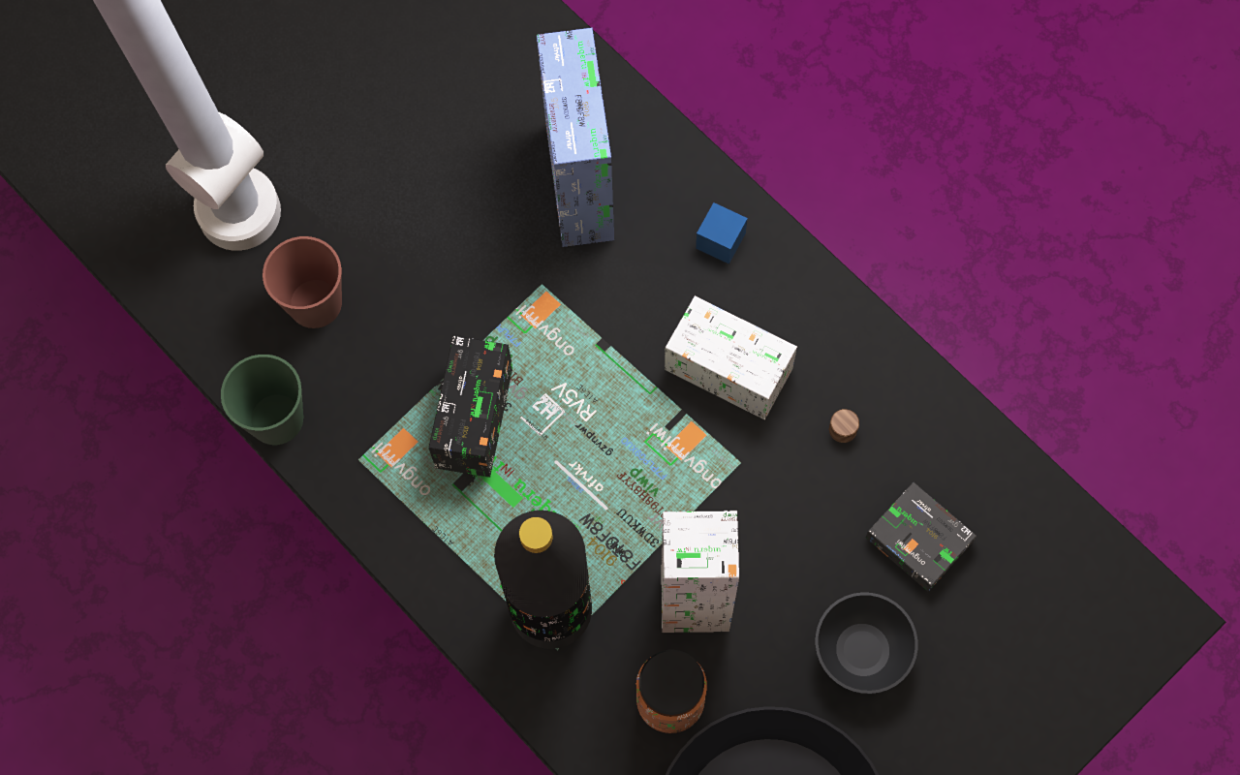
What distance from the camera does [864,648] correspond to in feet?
6.803

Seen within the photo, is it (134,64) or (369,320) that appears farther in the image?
(369,320)

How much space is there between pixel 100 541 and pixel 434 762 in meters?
0.582

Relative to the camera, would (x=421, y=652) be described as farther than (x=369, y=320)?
Yes

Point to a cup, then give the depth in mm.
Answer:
[305,280], 2218 mm

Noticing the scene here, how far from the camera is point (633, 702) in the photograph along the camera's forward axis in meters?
2.062

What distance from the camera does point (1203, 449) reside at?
110.95 inches

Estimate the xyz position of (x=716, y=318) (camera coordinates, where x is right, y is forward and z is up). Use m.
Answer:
(0.105, 2.128, 0.075)

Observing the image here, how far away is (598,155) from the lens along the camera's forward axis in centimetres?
203.4

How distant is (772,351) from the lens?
2.114 metres

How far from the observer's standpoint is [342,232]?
2246 millimetres

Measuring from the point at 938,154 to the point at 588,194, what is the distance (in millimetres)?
1022

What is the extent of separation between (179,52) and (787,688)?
89.9cm

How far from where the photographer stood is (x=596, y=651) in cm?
208.0

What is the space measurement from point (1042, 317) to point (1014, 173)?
23.5cm

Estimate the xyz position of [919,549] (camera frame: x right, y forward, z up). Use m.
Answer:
(0.320, 2.084, -0.173)

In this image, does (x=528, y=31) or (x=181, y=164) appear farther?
(x=528, y=31)

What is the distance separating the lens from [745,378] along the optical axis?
210.4 cm
